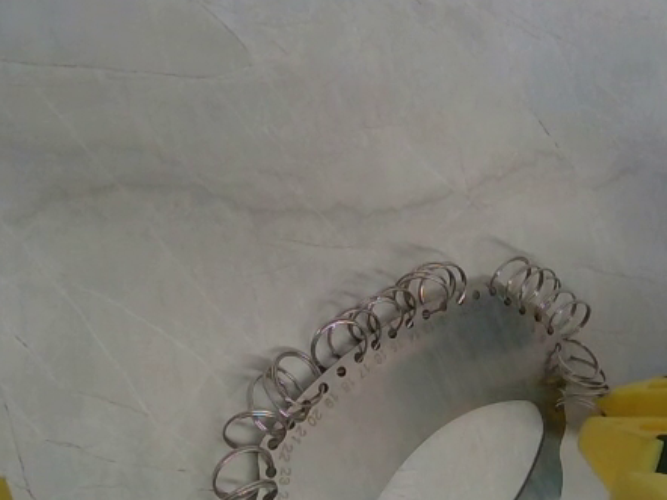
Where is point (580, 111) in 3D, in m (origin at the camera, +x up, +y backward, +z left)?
(0.075, -0.332, -0.134)

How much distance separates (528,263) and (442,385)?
0.08 meters

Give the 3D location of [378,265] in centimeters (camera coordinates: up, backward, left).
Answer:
(-0.7, -25.2, -1.9)

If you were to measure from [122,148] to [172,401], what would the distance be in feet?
0.30

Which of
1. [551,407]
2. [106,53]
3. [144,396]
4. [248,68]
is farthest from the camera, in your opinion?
[551,407]

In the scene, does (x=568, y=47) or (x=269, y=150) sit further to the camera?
(x=568, y=47)

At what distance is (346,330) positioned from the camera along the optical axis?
0.24 metres

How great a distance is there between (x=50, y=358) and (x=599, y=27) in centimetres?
33.9

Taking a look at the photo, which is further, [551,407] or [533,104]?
[533,104]

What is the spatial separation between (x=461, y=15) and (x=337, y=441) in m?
0.22

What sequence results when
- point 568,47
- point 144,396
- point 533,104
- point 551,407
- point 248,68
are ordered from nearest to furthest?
point 144,396 → point 248,68 → point 551,407 → point 533,104 → point 568,47

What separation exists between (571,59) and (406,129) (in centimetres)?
12.6

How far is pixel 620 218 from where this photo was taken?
1.079 ft

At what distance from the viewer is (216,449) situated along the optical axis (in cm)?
20.6

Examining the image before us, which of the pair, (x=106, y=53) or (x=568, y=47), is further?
(x=568, y=47)

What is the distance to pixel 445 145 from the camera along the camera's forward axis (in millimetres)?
283

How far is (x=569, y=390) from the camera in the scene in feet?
0.94

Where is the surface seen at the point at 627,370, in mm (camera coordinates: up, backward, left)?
(-62, -307, -151)

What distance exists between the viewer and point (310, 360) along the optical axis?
0.752 feet

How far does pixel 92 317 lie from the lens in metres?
0.20

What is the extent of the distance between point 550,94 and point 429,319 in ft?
0.49

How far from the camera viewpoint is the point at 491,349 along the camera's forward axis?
26.9 centimetres

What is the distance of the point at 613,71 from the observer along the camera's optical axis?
352mm
